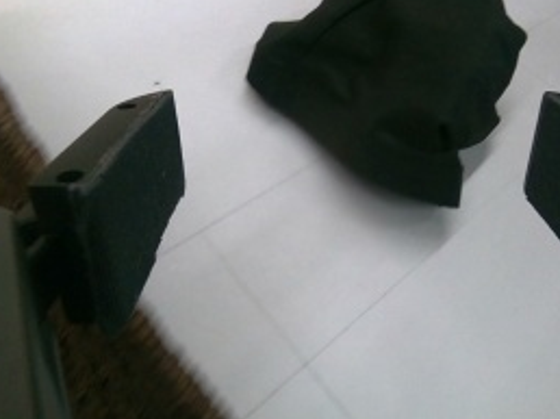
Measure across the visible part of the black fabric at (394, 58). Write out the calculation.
True size ≈ 13.7 cm
Opposite edges: (306, 15), (493, 106)
Apparent size = √((493 - 306)² + (106 - 15)²) = 208 px
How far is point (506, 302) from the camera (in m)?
0.265
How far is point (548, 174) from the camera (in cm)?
10.0
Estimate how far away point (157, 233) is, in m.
0.094
